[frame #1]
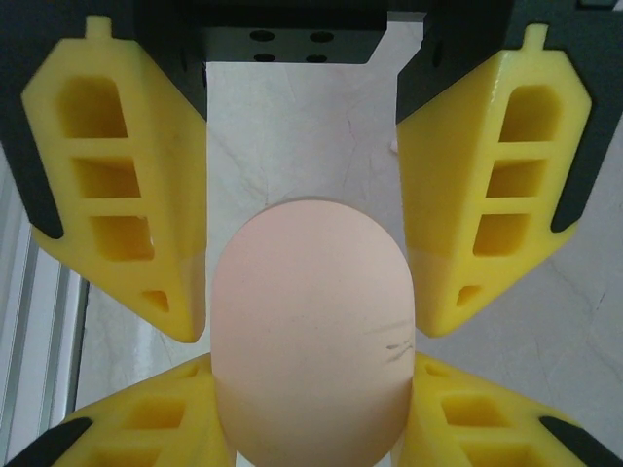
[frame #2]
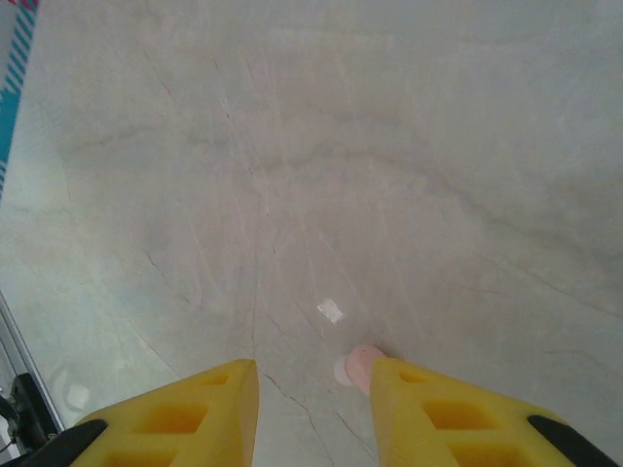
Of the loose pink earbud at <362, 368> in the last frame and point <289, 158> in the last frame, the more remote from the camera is point <289, 158> in the last frame.
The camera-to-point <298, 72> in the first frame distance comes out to 14.9 inches.
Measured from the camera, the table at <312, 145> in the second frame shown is 6.5 inches away.
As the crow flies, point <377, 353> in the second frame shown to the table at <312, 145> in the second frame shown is 3.5 inches.
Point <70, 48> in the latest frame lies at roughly 11.1 inches from the camera.
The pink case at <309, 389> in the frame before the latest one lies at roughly 2.9 inches from the camera.
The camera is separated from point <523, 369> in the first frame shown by 12.5 inches.
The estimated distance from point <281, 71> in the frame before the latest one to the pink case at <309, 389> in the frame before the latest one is 14.2 inches.
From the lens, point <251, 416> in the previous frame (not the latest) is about 2.5 inches away.
